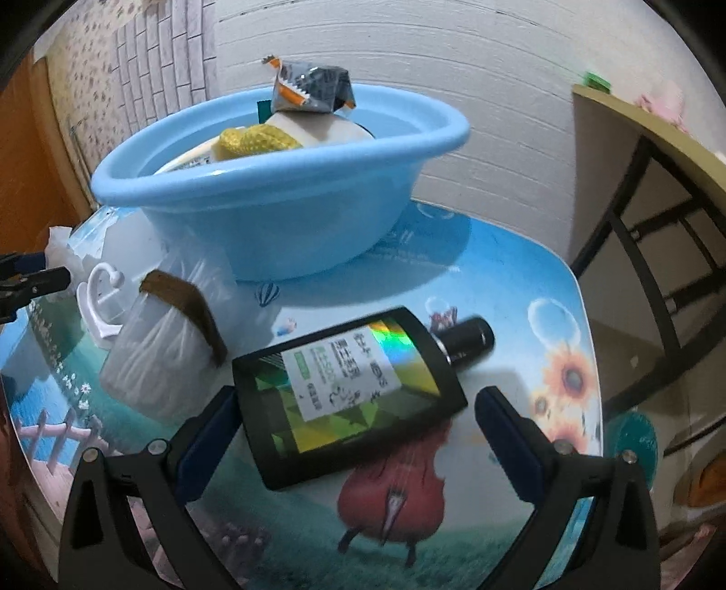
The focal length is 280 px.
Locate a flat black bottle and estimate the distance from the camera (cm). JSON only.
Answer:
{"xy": [345, 400], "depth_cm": 9.9}

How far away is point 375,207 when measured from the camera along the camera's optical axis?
0.139 m

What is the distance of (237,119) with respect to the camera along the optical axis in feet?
0.716

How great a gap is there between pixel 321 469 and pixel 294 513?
3.1 centimetres

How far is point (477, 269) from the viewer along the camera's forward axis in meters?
0.190

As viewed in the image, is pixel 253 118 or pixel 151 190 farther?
pixel 253 118

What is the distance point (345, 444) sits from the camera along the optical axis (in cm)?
9.0

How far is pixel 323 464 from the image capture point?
0.088 meters

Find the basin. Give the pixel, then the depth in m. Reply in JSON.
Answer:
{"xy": [272, 227], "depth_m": 0.117}

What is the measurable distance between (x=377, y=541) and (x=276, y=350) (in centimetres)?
9.3

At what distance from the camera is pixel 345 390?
0.100 metres

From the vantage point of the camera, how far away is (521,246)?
214 millimetres

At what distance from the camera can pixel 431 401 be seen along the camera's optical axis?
0.100 meters

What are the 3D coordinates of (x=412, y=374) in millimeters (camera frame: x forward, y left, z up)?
(105, -20, -27)

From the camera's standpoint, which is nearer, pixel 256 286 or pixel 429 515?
pixel 429 515

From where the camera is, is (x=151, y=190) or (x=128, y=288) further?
(x=128, y=288)

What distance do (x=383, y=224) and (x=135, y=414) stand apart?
182 millimetres

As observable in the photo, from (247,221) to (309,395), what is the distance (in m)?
0.076

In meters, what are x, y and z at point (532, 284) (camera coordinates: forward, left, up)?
(0.185, -0.132, 0.016)

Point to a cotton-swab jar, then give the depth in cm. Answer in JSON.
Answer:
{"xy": [159, 359], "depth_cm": 7.7}
